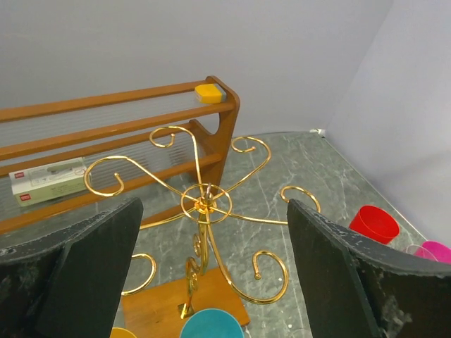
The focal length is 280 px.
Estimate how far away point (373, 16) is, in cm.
82.4
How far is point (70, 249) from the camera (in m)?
0.086
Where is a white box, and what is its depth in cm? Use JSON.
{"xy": [46, 182], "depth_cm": 44.2}
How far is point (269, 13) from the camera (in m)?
0.708
